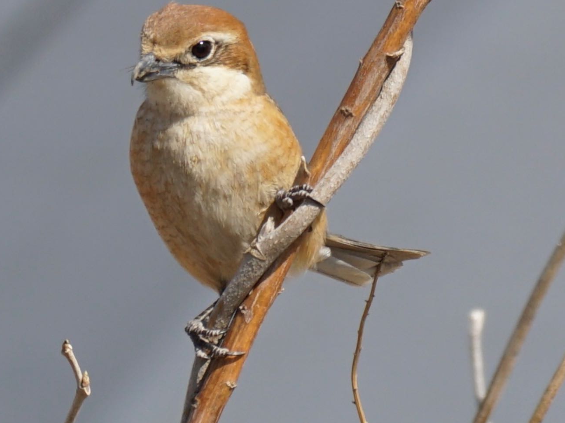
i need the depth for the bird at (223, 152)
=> about 37.7 centimetres
